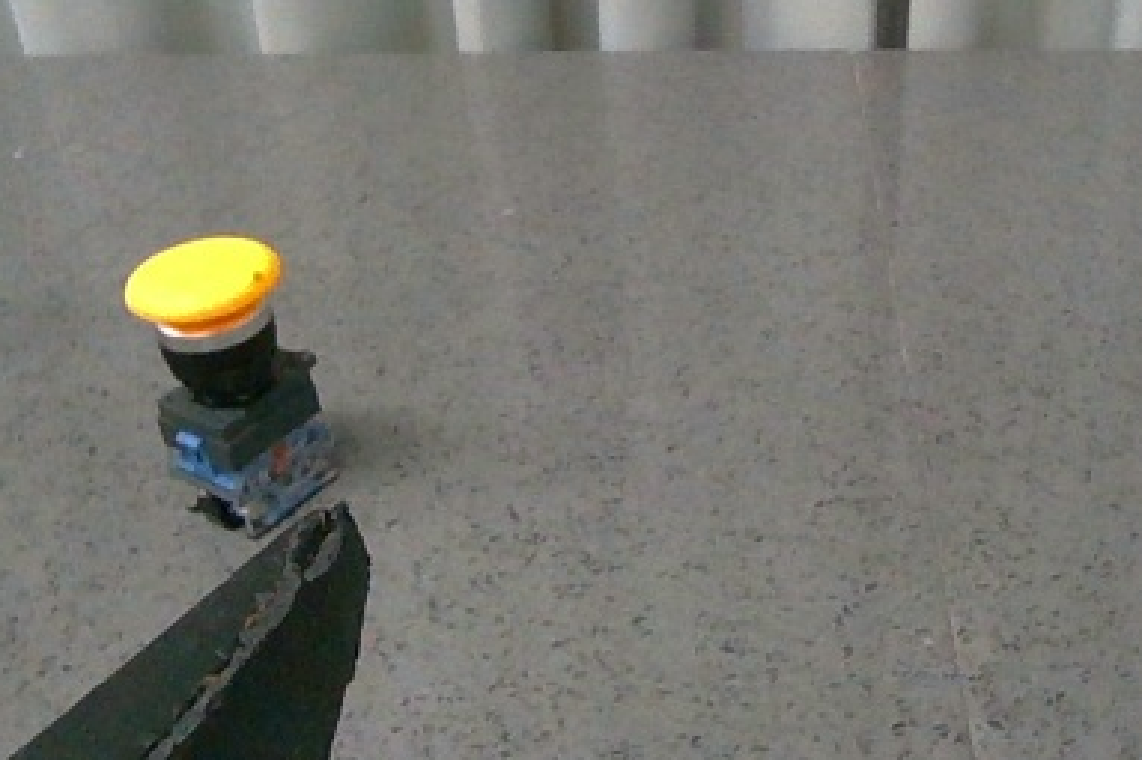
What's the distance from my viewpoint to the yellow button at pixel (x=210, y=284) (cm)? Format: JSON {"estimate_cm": 29.8}
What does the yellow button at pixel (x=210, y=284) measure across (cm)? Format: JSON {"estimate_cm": 3.8}
